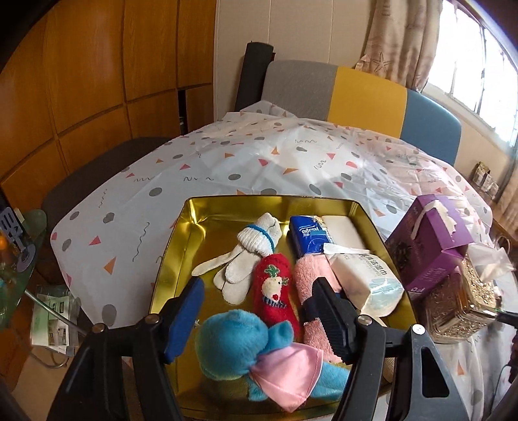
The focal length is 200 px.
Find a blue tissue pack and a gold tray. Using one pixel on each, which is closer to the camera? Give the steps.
Blue tissue pack: pixel (308, 233), depth: about 26.6 cm
Gold tray: pixel (209, 222), depth: about 31.9 cm
Compare the depths: 26.6 < 31.9
Answer: blue tissue pack
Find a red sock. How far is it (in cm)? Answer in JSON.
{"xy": [272, 272], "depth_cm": 20.4}
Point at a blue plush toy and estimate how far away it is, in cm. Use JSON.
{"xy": [236, 345], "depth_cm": 13.2}
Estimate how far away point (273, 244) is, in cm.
24.3
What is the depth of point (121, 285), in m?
0.224
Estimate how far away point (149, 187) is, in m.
0.401
